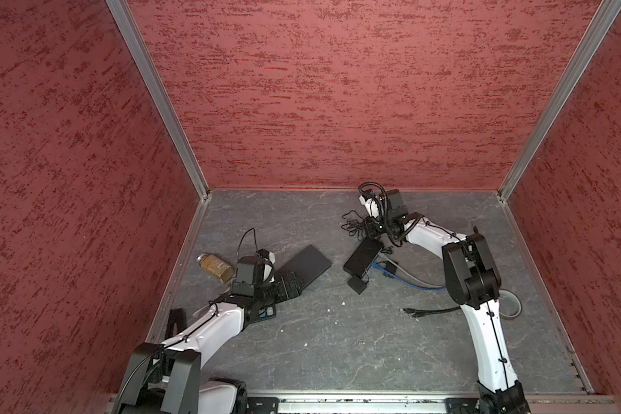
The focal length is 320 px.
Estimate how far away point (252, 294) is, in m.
0.71
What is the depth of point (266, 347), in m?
0.86
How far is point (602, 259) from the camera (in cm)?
81.8
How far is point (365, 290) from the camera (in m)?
0.96
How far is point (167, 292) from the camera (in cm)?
101.3
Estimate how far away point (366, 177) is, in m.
1.23
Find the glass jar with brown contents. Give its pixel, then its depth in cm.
(220, 269), 95.7 cm
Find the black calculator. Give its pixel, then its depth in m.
(267, 310), 0.907 m
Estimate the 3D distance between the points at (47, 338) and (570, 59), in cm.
142.0
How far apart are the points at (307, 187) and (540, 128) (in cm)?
84.2
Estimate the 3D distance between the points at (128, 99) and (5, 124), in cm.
34.8
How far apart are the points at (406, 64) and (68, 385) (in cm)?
110.6
